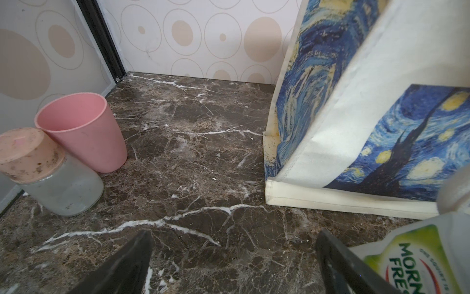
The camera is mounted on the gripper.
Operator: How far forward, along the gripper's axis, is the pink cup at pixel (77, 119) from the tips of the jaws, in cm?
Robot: Looks like 17.6 centimeters.
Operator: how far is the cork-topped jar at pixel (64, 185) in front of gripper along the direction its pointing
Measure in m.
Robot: Approximately 0.099 meters.
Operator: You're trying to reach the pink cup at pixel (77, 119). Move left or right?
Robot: Hmm, left.
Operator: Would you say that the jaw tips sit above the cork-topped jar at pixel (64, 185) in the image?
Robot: No.
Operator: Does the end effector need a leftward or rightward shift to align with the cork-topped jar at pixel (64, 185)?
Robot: Left.
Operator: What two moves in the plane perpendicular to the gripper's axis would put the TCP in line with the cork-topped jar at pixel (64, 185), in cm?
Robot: It's 20.8 centimeters to the left and 4.3 centimeters down in the gripper's frame.
